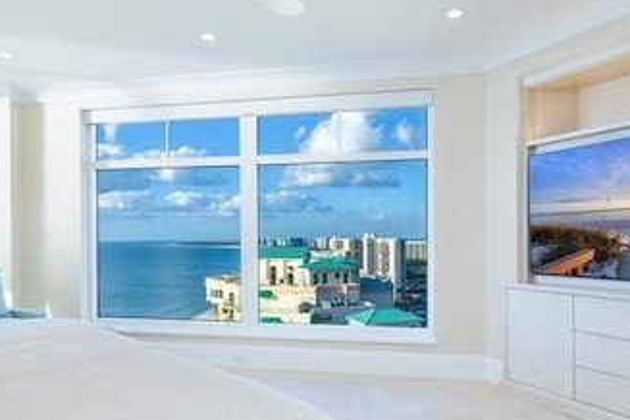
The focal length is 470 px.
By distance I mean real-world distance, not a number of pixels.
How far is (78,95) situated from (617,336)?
16.3 ft

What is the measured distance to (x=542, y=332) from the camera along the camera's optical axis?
335 centimetres

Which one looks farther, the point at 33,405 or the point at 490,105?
the point at 490,105

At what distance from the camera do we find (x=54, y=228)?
4.65 m

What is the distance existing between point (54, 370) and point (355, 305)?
315 centimetres

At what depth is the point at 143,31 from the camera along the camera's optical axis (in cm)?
344

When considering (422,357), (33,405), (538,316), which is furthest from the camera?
(422,357)

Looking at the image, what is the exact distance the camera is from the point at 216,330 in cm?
441

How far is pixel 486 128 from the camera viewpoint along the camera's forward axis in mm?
4059

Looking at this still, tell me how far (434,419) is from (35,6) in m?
3.69

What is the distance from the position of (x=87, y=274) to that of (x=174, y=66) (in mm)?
2220

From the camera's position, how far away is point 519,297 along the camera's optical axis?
11.6 feet

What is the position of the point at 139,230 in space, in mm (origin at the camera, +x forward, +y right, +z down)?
(4746, -1801, 226)

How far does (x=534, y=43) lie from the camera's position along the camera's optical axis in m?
3.67

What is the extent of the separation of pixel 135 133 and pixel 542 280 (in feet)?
12.9

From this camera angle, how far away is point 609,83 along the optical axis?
363 cm

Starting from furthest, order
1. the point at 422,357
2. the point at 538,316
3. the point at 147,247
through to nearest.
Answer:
1. the point at 147,247
2. the point at 422,357
3. the point at 538,316

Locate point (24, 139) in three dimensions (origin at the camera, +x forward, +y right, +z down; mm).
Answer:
(4761, -2976, -696)

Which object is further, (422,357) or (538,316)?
(422,357)

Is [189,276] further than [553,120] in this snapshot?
Yes

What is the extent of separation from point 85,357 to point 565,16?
3.58 m

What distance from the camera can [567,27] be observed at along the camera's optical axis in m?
3.46

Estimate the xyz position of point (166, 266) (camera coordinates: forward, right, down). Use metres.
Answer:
(4.72, -1.52, 0.60)
